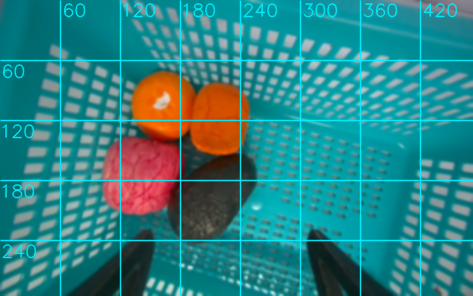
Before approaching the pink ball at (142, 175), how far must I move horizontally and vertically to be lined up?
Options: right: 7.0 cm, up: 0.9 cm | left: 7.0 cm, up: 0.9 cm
left: 7.0 cm, up: 0.9 cm
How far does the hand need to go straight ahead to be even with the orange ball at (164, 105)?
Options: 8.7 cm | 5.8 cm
8.7 cm
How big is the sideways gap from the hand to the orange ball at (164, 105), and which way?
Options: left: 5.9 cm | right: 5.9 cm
left: 5.9 cm
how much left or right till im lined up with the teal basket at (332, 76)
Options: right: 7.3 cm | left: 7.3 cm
right: 7.3 cm
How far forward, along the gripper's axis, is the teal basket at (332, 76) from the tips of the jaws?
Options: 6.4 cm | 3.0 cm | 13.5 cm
6.4 cm
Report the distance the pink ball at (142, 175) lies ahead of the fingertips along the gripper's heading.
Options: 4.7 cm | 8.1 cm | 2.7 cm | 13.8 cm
4.7 cm
